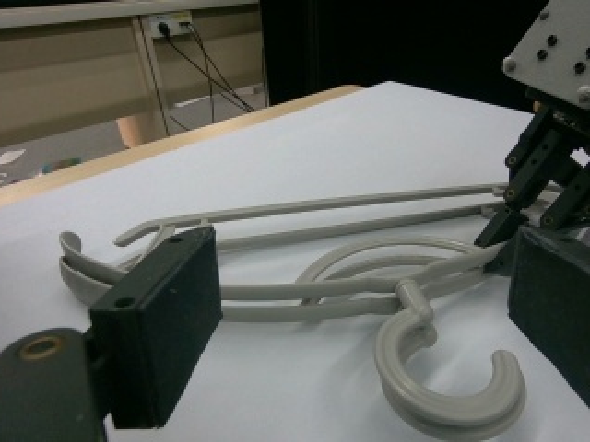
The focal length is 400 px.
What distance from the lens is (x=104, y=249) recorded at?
1.067ft

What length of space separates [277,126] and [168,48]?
4.403 ft

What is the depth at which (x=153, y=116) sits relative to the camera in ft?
5.762

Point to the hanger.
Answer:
(312, 299)

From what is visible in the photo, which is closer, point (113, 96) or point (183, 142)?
point (183, 142)

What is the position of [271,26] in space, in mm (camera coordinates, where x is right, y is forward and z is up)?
(-79, 1437, 695)

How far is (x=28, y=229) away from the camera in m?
0.357

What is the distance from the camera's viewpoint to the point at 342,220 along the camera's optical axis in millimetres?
338

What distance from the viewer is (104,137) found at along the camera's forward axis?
2388 mm

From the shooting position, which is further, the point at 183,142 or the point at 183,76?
the point at 183,76

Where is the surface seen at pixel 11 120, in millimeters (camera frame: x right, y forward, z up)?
(-975, 1478, 349)

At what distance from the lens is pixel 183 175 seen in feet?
1.396

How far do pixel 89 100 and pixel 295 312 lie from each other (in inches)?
64.45

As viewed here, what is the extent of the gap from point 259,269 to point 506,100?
3.104 ft

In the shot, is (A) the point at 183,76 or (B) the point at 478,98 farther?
(A) the point at 183,76

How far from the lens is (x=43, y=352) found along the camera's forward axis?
0.214ft

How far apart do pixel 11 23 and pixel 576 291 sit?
169.8 cm

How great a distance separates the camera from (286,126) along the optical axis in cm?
53.0
